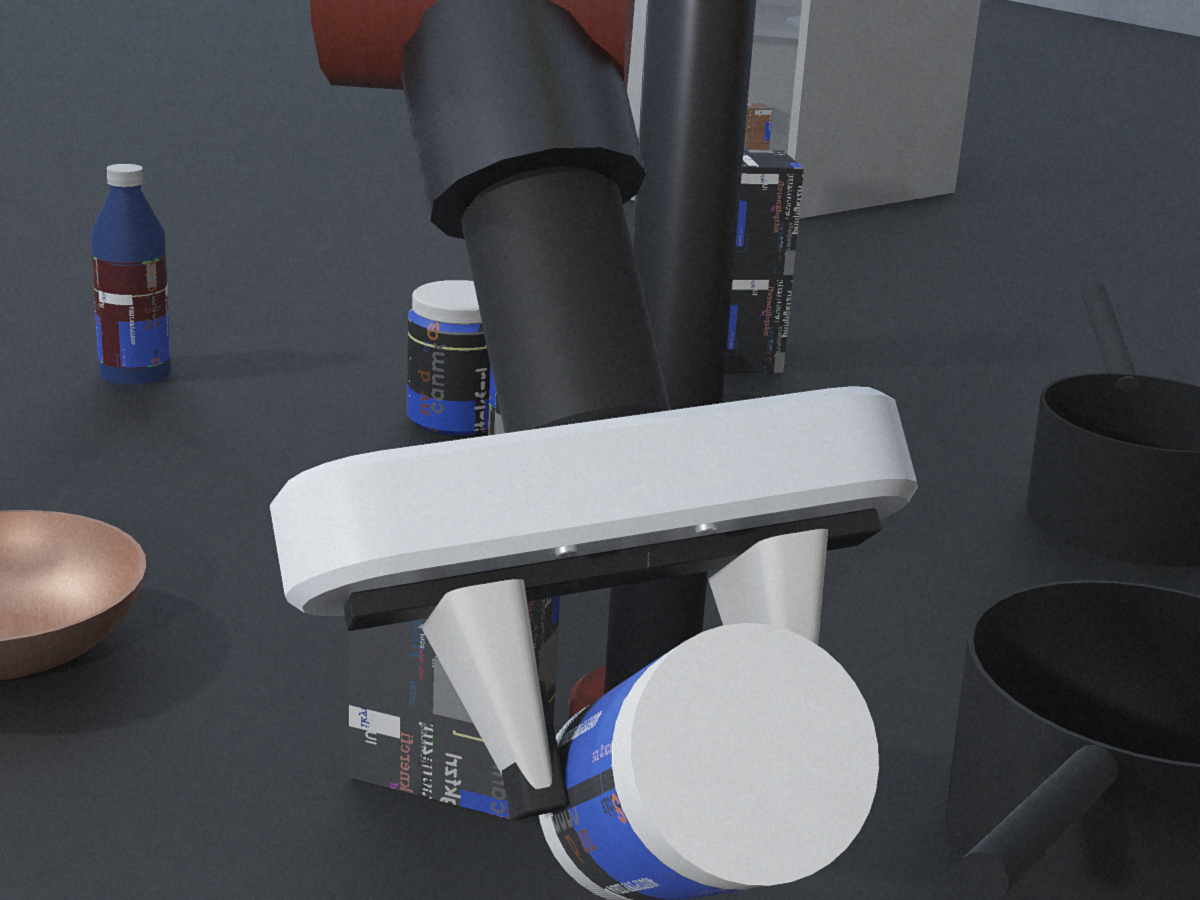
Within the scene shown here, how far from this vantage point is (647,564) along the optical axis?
0.403 metres

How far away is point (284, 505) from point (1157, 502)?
3.342 ft

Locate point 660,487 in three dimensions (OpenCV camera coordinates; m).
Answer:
(0.014, 0.009, 0.391)

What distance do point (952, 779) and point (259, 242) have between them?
1253 millimetres

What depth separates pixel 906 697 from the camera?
109.8 centimetres

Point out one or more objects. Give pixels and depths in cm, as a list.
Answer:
- jar [447, 360]: 143.5 cm
- bottle [715, 770]: 33.4 cm

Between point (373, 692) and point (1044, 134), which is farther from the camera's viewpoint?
point (1044, 134)

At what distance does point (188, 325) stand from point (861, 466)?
1376 millimetres

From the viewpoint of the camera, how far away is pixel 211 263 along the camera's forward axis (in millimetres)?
1890

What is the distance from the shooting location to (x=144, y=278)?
150.5 centimetres

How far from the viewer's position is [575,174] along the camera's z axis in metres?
0.415

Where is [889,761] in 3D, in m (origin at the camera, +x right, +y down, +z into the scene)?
(0.173, 0.186, 1.027)

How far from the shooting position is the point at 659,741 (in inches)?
13.11

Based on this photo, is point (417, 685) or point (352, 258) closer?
point (417, 685)

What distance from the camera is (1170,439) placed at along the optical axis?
142.1 cm

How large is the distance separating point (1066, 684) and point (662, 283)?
0.359m

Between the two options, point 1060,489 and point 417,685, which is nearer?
point 417,685

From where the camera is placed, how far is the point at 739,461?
398 millimetres
